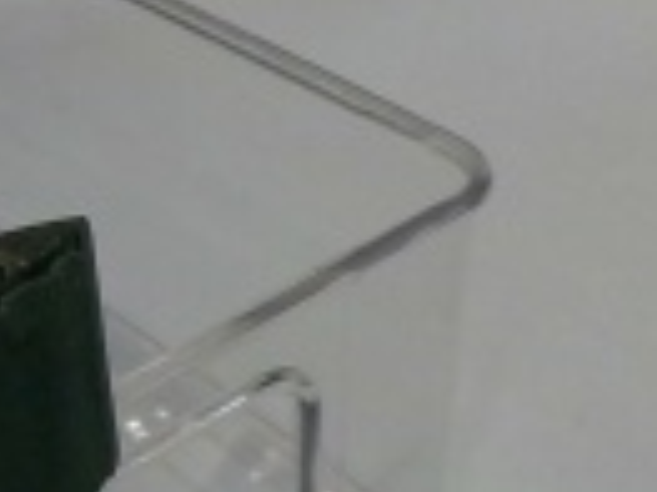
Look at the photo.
- Check: the spot at pixel column 509, row 198 nearer than 100 mm to camera?
1: Yes 2: No
- 2
- Check: the spot at pixel column 338, row 233 nearer than 300 mm to camera?
1: No 2: Yes
- 2
- Check: the spot at pixel column 293, row 273 nearer than 300 mm to camera?
1: No 2: Yes
- 2
